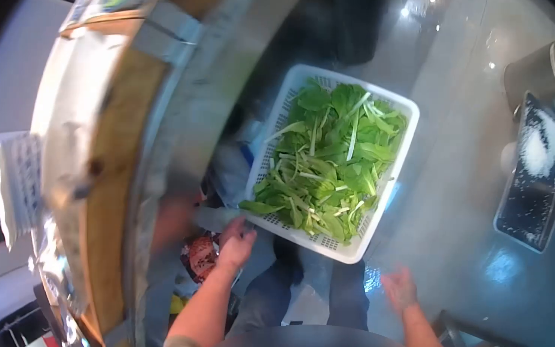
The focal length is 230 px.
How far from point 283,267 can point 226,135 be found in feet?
1.89

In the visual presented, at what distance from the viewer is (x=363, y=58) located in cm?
82.0

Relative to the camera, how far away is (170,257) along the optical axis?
0.43m

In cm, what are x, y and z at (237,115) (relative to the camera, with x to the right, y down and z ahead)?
(-13.7, -19.7, 76.0)

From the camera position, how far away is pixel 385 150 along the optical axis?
611mm

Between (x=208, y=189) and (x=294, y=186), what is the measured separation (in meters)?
0.39

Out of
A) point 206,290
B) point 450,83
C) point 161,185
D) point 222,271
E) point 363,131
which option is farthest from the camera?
point 450,83

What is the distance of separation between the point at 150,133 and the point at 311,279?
1.03m

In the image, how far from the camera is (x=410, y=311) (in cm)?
34.5

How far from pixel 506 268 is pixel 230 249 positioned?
4.465 feet

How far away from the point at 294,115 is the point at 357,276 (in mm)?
630

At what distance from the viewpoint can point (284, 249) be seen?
1.02 m

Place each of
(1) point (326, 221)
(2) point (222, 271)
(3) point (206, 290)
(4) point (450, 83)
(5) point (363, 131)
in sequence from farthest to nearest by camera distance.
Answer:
(4) point (450, 83) → (1) point (326, 221) → (5) point (363, 131) → (2) point (222, 271) → (3) point (206, 290)

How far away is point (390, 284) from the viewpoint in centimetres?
42.6

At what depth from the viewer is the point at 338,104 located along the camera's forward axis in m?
0.64

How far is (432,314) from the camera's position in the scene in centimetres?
88.7

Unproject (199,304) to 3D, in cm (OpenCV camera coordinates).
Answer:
(-14.7, 22.0, 34.3)

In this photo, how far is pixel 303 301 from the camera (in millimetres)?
1076

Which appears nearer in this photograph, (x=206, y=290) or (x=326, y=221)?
(x=206, y=290)

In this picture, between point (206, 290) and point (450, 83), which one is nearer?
point (206, 290)

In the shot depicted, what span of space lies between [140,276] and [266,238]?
98.5 cm

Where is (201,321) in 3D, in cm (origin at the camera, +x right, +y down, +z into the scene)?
(-13.9, 24.1, 31.7)

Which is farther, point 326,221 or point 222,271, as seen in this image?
point 326,221
